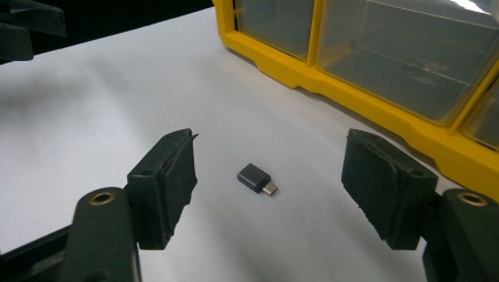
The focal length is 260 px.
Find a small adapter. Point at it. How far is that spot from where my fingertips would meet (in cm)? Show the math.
Where the fingertips would meet: pixel (269, 155), depth: about 11.2 cm
Small adapter: pixel (257, 179), depth: about 17.1 cm
Ahead = object depth - fingertip depth = 17.1 - 11.2 = 5.9 cm
Right of the fingertips: about -0.3 cm
Down from the fingertips: about 1.9 cm
Distance = sqrt(ahead^2 + right^2 + down^2) = sqrt(5.9^2 + (-0.3)^2 + 1.9^2) = 6.2 cm
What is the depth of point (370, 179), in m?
0.09
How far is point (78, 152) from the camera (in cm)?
20.5
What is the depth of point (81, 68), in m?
0.30
